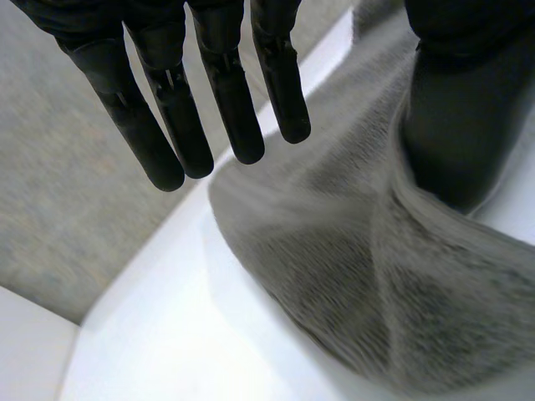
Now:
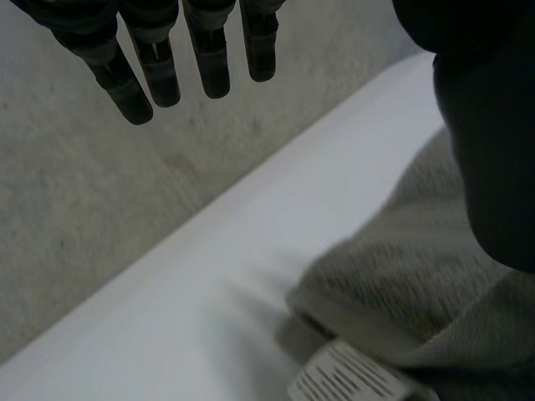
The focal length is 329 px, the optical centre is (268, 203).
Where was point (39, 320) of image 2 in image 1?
[161, 208]
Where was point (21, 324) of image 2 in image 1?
[148, 213]
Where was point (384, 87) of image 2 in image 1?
out of view
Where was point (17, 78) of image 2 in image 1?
out of view
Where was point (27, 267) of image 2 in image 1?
[140, 164]
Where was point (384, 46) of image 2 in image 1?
out of view
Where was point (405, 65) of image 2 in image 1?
out of view
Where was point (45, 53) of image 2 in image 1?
out of view
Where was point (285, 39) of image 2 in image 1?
out of view
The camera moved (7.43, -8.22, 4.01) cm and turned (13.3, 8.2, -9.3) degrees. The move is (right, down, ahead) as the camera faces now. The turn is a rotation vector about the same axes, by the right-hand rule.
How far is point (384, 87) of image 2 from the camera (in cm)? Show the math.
In image 1: out of view, so can't triangulate
Depth ≈ 70.7 cm
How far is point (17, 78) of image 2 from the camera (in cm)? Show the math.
In image 1: out of view, so can't triangulate
Depth ≈ 50.1 cm
